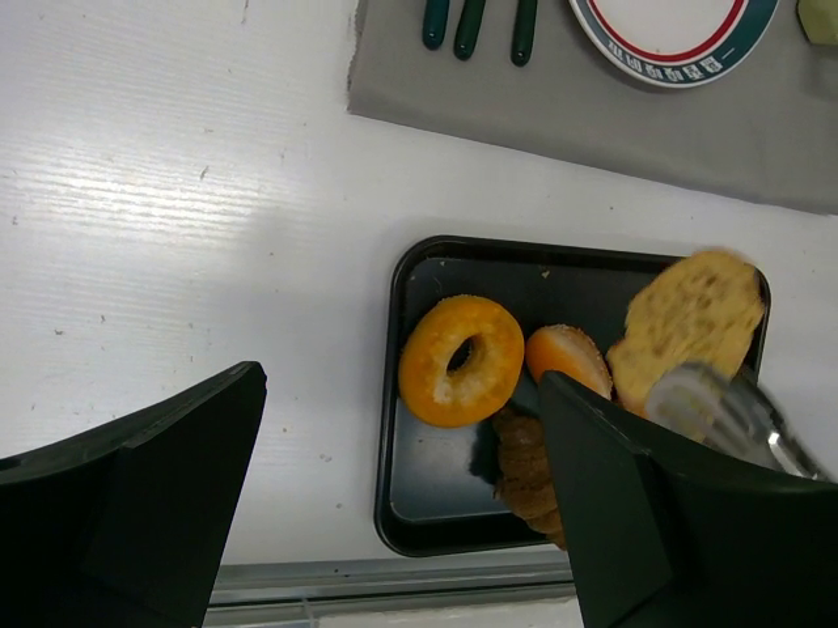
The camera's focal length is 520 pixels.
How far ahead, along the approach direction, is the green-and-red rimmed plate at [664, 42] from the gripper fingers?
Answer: I'd say 32.5 cm.
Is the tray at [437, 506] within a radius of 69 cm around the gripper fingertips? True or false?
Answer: True.
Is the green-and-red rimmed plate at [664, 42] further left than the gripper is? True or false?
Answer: False.
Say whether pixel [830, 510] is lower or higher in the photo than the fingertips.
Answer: In the photo, pixel [830, 510] appears lower than the fingertips.
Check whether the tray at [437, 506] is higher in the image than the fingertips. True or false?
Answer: False.
